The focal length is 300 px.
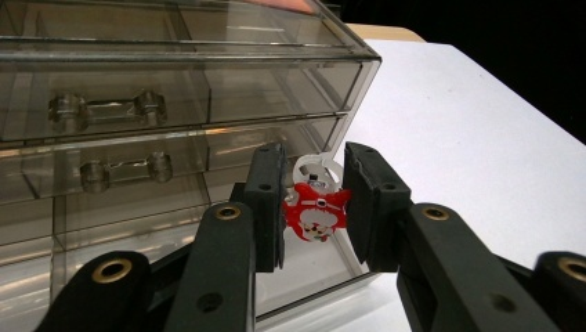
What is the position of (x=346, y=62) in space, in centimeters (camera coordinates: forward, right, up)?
(13.8, 2.4, 4.8)

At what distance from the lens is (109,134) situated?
4.49 inches

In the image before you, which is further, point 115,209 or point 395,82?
point 395,82

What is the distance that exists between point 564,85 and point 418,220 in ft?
2.926

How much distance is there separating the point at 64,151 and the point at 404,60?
403mm

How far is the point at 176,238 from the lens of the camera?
6.54 inches

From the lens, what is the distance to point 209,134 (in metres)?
0.138

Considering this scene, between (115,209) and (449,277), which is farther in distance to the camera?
(115,209)

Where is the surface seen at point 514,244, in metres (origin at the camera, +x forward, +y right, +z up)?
(0.231, 0.172, -0.060)

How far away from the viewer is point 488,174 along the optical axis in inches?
11.09

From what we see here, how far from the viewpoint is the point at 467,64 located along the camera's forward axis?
1.510 ft

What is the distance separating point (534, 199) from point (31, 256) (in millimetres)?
372

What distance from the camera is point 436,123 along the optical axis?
319 mm

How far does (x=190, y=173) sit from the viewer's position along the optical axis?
15.2cm

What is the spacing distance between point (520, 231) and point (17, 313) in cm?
32.3

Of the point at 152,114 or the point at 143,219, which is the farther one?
the point at 143,219

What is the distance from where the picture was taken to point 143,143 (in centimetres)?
12.6

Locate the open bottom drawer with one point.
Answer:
(304, 275)
